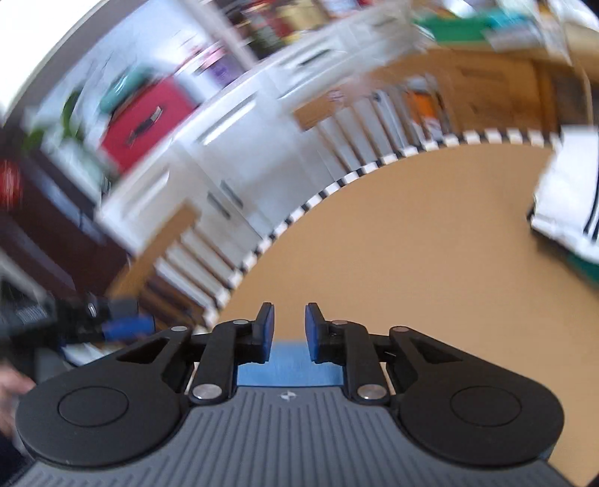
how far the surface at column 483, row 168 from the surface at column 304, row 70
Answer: 0.889 metres
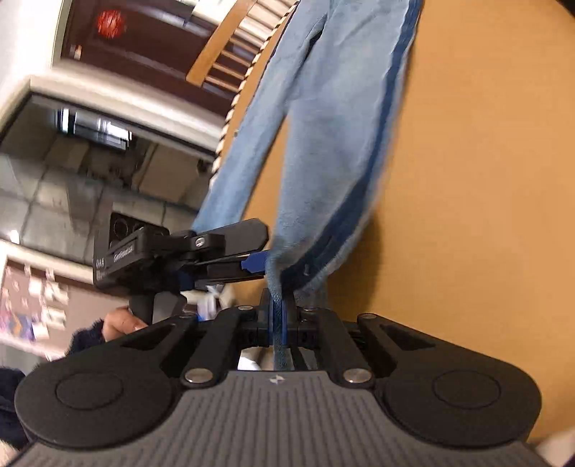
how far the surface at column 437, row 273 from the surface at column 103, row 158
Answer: 4.367 metres
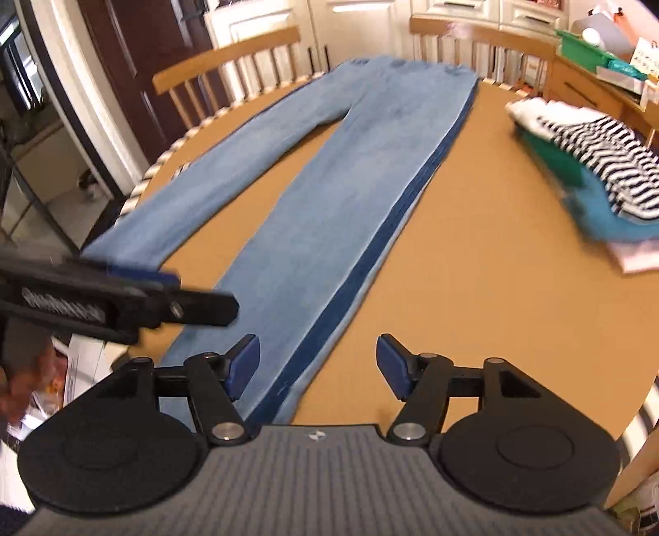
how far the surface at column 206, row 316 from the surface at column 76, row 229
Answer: 2.541 metres
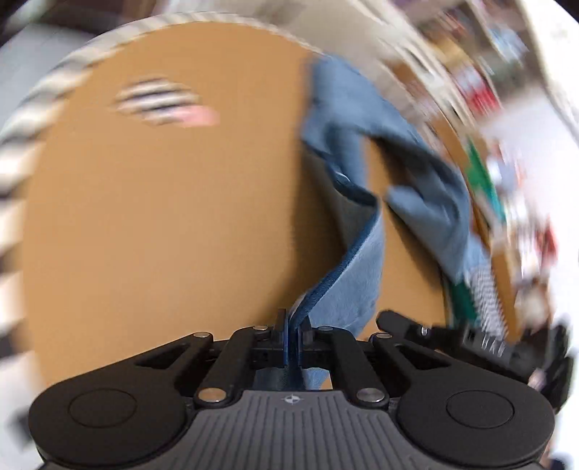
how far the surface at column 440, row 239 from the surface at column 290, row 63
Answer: 0.354 metres
